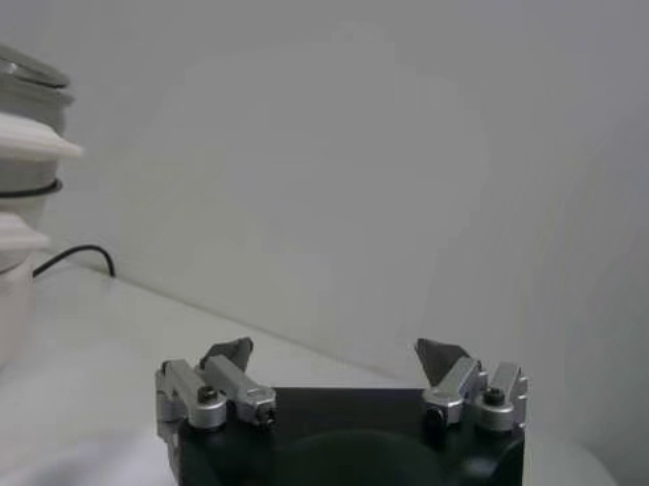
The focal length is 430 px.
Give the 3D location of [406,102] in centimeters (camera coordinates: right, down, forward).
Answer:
(9.1, -15.7, 48.5)

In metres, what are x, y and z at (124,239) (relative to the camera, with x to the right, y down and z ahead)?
(-0.276, -0.004, 0.591)

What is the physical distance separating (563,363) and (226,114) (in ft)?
1.610

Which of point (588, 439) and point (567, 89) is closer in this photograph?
point (567, 89)

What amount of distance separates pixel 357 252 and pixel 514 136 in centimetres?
21.3

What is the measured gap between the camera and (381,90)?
19.30 inches

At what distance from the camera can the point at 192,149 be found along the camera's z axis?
0.553 meters

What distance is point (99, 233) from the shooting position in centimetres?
60.0

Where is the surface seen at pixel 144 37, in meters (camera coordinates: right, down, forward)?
(-0.234, -0.267, 0.555)

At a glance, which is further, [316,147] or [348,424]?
[316,147]

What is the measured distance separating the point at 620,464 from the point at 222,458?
1.777ft

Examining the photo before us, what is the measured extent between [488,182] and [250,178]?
27.9 cm

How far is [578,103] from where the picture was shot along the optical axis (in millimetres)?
446

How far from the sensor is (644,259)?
1.477 ft

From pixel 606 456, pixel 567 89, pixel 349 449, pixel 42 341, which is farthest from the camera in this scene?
pixel 606 456

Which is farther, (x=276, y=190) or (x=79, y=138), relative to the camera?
(x=79, y=138)

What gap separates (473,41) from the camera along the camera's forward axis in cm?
46.2

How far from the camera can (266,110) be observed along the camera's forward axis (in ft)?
1.724

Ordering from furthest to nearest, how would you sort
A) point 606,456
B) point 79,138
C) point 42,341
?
point 79,138
point 606,456
point 42,341

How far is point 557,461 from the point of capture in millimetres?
442

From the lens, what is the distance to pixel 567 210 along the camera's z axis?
0.460 metres

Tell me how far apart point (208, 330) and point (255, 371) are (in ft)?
0.327

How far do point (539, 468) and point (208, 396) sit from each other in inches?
16.18
